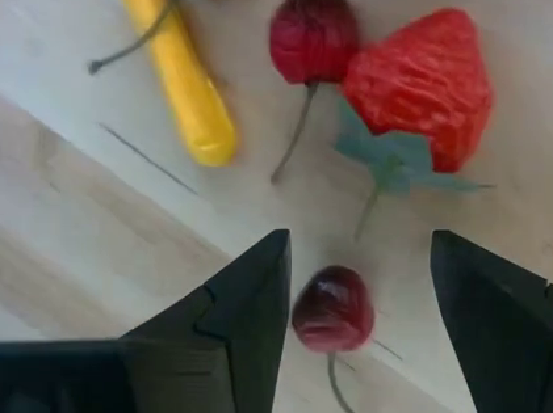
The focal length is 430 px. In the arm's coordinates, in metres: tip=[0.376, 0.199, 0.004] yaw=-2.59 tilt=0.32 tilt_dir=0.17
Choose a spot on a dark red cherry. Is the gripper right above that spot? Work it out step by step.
Dark red cherry: at (331, 312)
Spot straight below the gripper: (378, 237)
Error right in the image ≈ -0.009 m
Error up in the image ≈ -0.015 m
Image right, in the arm's axes = (cos(yaw), sin(yaw)) = (cos(-2.59), sin(-2.59)) = (-0.852, -0.524)
Image up, in the arm's axes = (-sin(yaw), cos(yaw)) = (0.524, -0.852)
Move = error right × image right + error up × image up = -0.009 × (-0.852, -0.524) + (-0.015) × (0.524, -0.852) = (0.000, 0.017) m
New position = tip + move = (0.376, 0.199) + (0.000, 0.017) = (0.376, 0.216) m
Distance to move = √(0.000² + 0.017²) = 0.017 m
Lined up (within 0.02 m)? 0.017 < 0.02, so yes
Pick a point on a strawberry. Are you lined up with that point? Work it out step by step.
Strawberry: at (424, 72)
Spot straight below the gripper: (378, 237)
Error right in the image ≈ 0.011 m
Error up in the image ≈ 0.043 m
Image right, in the arm's axes = (cos(yaw), sin(yaw)) = (cos(-2.59), sin(-2.59)) = (-0.852, -0.524)
Image up, in the arm's axes = (-sin(yaw), cos(yaw)) = (0.524, -0.852)
Move = error right × image right + error up × image up = 0.011 × (-0.852, -0.524) + 0.043 × (0.524, -0.852) = (0.013, -0.042) m
New position = tip + move = (0.376, 0.199) + (0.013, -0.042) = (0.389, 0.157) m
Distance to move = √(0.013² + (-0.042)²) = 0.044 m
Lined up (within 0.02 m)? 0.044 ≥ 0.02, so no
